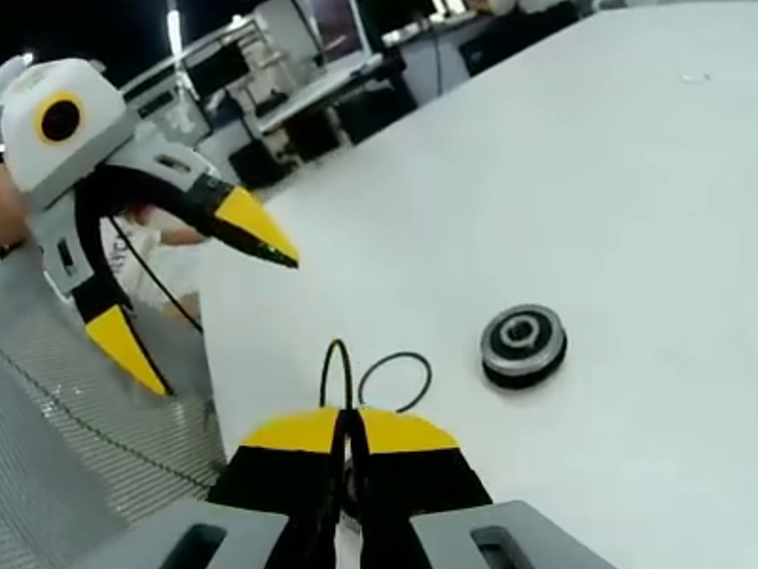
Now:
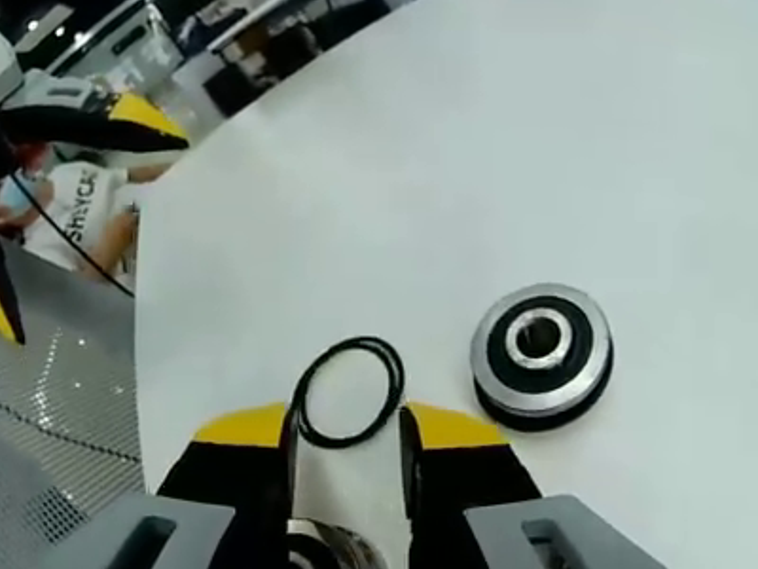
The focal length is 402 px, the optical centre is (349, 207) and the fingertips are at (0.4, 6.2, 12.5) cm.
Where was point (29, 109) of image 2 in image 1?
[136, 174]
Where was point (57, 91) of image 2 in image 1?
[166, 161]
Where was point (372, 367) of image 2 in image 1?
[407, 368]
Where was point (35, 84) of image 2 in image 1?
[144, 143]
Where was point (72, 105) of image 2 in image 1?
[180, 185]
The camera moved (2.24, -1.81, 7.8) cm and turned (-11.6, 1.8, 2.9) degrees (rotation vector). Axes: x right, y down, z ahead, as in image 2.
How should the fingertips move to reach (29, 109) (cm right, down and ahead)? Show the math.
In image 1: (136, 174)
Lens distortion: too large to triangulate
Depth by eye ~ 17.0 cm
Right of the camera ~ -18.3 cm
Down from the camera ~ -5.6 cm
From the fingertips = (right, down, depth) - fingertips = (-18.3, -5.6, 17.0) - (0.4, 6.2, 12.5) = (-18.7, -11.8, 4.5) cm
Between the fingers? no
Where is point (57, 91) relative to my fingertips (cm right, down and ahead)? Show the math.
In image 1: (166, 161)
Lens distortion: too large to triangulate
Depth by eye ~ 18.1 cm
Right of the camera ~ -17.0 cm
Down from the camera ~ -6.7 cm
From the fingertips = (right, down, depth) - fingertips = (-17.0, -6.7, 18.1) - (0.4, 6.2, 12.5) = (-17.4, -12.9, 5.6) cm
Between the fingers? no
